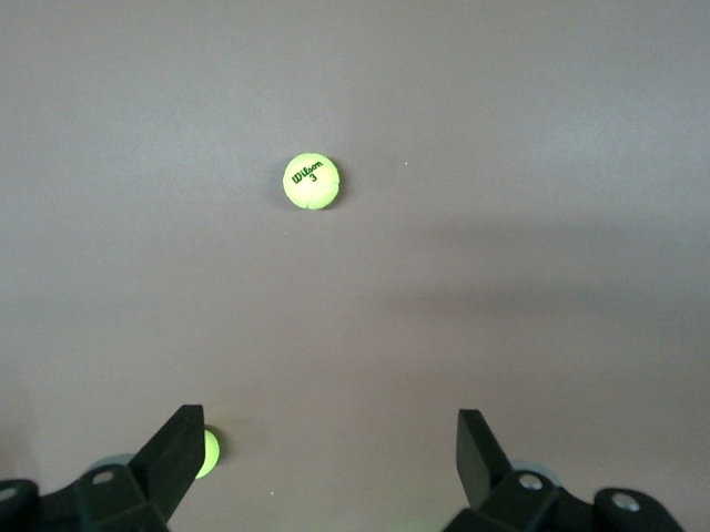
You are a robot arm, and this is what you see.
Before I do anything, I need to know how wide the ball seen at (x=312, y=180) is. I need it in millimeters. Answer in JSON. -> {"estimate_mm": 67}
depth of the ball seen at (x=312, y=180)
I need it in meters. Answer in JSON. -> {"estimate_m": 0.509}
